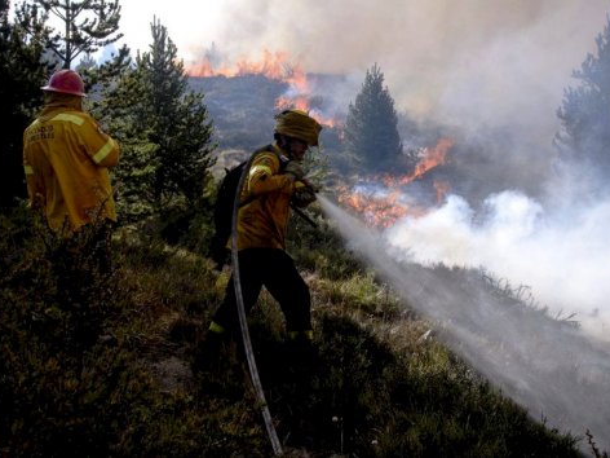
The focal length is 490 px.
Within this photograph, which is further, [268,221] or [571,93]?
[571,93]

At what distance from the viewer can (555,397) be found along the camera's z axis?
6.06 meters

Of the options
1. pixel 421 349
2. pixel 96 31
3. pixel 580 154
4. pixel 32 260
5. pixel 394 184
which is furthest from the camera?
pixel 394 184

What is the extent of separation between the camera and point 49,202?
4411 millimetres

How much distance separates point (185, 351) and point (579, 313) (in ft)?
32.2

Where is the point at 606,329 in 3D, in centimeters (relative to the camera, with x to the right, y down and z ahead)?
(627, 208, 1038)

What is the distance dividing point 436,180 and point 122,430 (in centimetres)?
5712

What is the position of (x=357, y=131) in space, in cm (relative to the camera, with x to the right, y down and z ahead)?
(620, -1158, 5854)

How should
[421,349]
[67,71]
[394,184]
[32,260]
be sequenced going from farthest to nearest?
1. [394,184]
2. [421,349]
3. [67,71]
4. [32,260]

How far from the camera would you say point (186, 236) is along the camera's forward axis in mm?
11391

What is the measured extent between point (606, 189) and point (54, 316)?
43291mm

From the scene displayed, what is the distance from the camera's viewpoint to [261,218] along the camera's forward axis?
181 inches

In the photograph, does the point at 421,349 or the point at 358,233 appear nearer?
the point at 421,349

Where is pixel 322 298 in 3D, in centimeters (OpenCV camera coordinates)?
(28, 110, 784)

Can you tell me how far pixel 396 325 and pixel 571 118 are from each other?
144ft

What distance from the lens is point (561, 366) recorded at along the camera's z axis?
6.96 meters

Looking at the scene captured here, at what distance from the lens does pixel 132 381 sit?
265 cm

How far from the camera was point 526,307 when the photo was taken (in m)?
9.88

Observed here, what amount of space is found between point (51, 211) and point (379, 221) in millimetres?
20731

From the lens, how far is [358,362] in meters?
5.02

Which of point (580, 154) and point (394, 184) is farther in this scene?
point (394, 184)

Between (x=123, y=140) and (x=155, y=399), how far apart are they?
8788 millimetres

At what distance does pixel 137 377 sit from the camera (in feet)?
9.14
